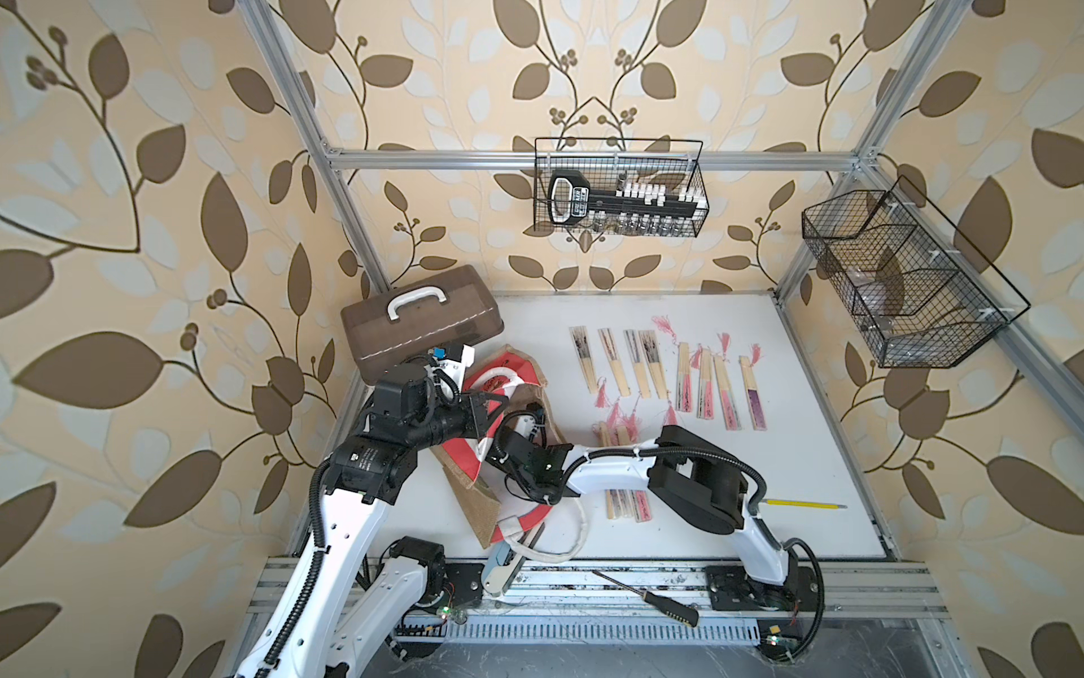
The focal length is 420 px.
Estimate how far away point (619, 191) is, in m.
0.83
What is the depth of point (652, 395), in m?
1.01
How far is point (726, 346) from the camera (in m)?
1.10
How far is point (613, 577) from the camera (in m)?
0.77
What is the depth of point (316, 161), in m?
0.92
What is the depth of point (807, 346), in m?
1.16
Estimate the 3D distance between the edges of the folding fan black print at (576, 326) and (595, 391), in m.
0.19
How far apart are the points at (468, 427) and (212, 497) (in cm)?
43.7
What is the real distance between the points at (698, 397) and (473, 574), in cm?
61.7
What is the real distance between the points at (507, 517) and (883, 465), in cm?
79.2
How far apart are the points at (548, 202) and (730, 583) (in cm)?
80.1
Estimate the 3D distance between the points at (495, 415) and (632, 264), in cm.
68.7
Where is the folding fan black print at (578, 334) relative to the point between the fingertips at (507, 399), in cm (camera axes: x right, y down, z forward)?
13.9, -11.0, 42.5
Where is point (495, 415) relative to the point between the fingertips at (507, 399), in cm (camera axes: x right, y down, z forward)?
-1.5, 2.1, -3.1
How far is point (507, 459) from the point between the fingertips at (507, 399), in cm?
9.6
